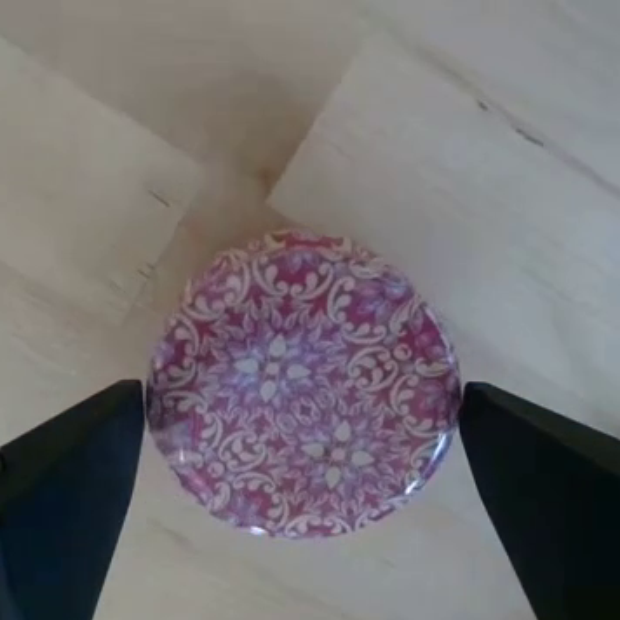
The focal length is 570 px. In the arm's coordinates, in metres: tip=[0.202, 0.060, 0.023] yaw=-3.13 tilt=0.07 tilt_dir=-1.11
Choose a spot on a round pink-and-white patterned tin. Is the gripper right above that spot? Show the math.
Round pink-and-white patterned tin: at (303, 384)
Where the gripper would land: (309, 405)
Error right in the image: about -0.003 m
Error up in the image: about 0.010 m
Image right, in the arm's axes = (cos(yaw), sin(yaw)) = (cos(-3.13), sin(-3.13)) = (-1.000, -0.012)
Image up, in the arm's axes = (-sin(yaw), cos(yaw)) = (0.012, -1.000)
Move = error right * image right + error up * image up = -0.003 * (-1.000, -0.012) + 0.010 * (0.012, -1.000) = (0.003, -0.010) m
Target = tip + move = (0.202, 0.060) + (0.003, -0.010) = (0.205, 0.050) m
Length of the move = sqrt(0.003^2 + (-0.010)^2) = 0.010 m
Lined up (within 0.02 m)? 0.010 < 0.02, so yes
